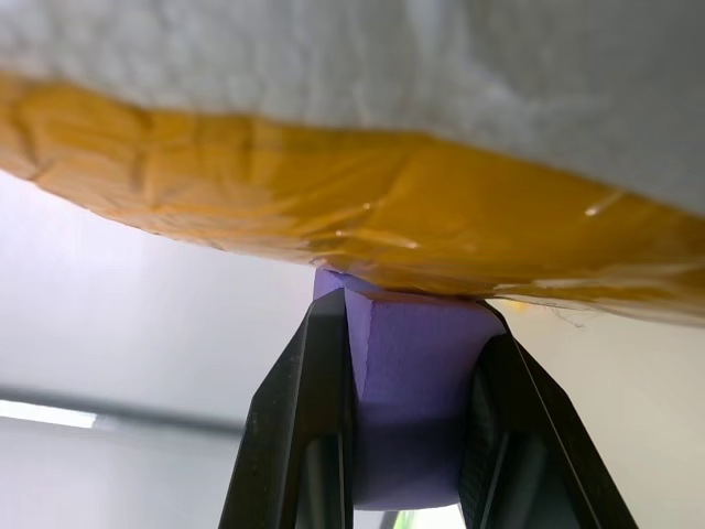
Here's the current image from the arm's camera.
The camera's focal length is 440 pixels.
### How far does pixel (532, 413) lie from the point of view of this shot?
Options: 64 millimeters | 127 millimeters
64 millimeters

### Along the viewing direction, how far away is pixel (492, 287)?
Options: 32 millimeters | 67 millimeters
67 millimeters

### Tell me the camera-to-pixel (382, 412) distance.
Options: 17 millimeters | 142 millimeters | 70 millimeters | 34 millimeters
70 millimeters

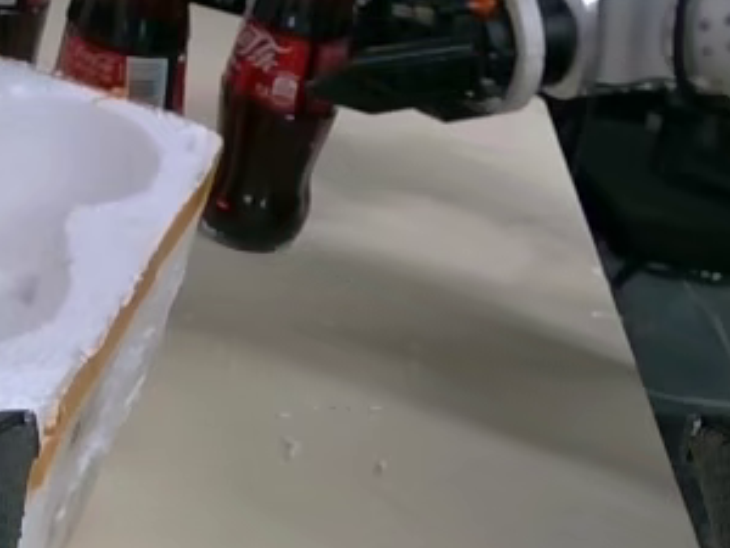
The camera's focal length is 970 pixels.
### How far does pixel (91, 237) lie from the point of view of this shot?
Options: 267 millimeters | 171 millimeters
267 millimeters

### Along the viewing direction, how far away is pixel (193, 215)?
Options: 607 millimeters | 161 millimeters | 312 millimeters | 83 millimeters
312 millimeters

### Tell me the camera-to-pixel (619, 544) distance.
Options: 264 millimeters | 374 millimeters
374 millimeters

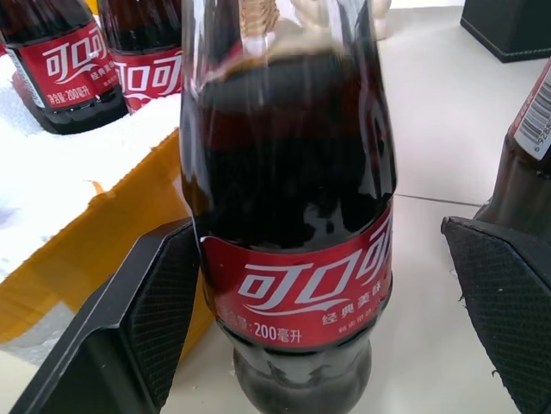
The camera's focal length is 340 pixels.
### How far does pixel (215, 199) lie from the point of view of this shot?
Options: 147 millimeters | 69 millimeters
69 millimeters

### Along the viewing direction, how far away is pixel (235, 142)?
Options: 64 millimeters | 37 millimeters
64 millimeters

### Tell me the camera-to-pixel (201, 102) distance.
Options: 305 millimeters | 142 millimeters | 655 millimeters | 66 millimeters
66 millimeters

